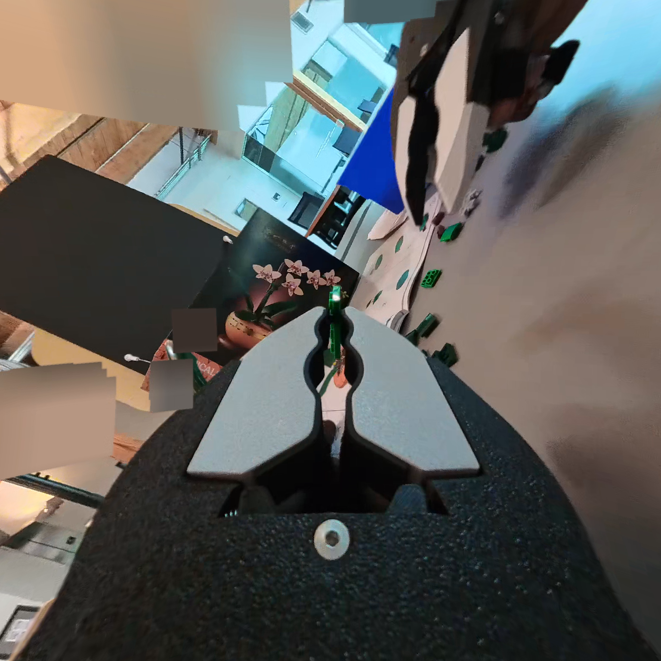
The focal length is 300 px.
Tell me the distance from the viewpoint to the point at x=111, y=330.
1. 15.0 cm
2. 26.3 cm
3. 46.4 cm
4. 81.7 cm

3

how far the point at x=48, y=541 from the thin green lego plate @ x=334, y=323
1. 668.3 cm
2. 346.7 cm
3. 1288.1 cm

1

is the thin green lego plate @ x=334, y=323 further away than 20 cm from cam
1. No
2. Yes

1

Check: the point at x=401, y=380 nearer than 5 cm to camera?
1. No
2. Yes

1

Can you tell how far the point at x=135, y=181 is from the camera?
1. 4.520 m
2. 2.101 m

1

